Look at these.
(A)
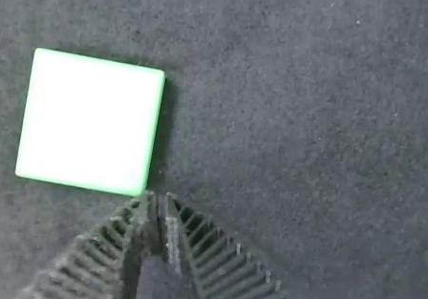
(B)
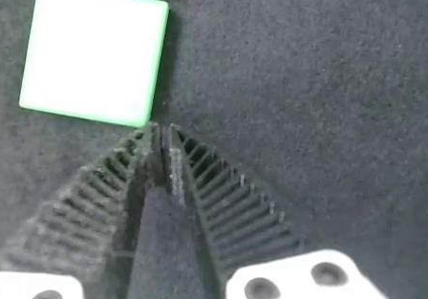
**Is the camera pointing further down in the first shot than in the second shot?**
no

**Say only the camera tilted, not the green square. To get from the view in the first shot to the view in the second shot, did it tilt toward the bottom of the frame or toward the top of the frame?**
toward the bottom of the frame

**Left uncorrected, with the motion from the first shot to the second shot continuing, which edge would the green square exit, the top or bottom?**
top

